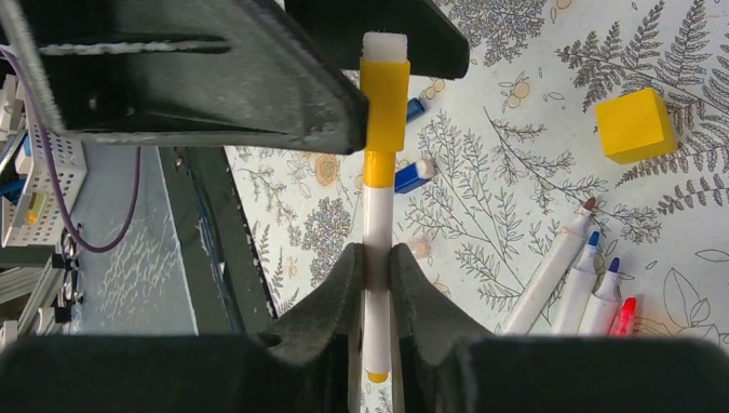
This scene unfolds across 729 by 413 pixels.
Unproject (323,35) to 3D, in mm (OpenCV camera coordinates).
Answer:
(-15, -64, 175)

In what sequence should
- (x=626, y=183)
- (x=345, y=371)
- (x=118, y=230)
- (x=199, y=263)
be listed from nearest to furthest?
(x=345, y=371)
(x=626, y=183)
(x=199, y=263)
(x=118, y=230)

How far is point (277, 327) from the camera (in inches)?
3.32

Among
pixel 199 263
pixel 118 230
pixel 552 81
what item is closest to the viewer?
pixel 552 81

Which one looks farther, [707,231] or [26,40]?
[707,231]

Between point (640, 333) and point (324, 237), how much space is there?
0.23 metres

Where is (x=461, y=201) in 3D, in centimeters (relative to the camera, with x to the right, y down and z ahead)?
(6.1, -0.3, 28.9)

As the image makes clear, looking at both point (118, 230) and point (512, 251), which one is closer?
point (512, 251)

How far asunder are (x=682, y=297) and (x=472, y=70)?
6.77 inches

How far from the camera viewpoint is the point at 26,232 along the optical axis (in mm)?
860

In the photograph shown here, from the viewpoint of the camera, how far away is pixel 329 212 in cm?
37.4

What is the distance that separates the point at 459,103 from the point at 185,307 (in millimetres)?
383

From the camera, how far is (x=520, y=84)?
269mm

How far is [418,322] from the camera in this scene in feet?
0.28

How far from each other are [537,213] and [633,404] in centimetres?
23.5

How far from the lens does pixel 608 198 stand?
228 millimetres

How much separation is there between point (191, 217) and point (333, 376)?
19.56 inches

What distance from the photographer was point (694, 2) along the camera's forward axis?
0.21m

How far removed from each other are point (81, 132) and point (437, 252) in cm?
21.7

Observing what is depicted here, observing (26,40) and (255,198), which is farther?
(255,198)

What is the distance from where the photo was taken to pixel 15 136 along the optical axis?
83.7cm

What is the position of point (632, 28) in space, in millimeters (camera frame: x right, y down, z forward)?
(136, -90, 228)

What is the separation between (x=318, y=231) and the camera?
381mm
